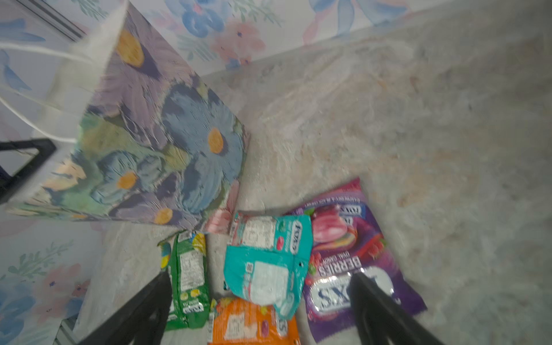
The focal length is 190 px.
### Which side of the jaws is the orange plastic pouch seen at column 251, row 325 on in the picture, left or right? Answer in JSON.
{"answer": "left"}

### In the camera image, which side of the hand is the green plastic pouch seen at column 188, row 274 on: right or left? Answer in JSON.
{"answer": "left"}

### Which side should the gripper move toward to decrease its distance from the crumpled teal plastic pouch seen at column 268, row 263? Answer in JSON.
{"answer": "right"}

